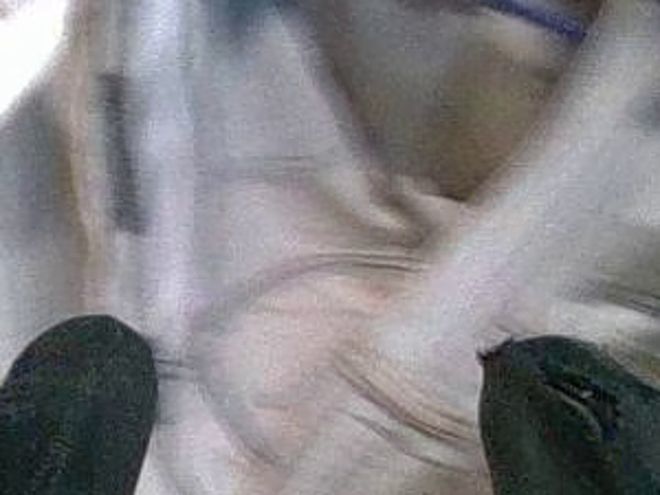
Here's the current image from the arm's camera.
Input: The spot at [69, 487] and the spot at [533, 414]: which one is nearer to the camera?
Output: spot at [69, 487]
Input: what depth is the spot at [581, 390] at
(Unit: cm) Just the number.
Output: 8.2
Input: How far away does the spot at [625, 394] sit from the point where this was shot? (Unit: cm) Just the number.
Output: 8.0
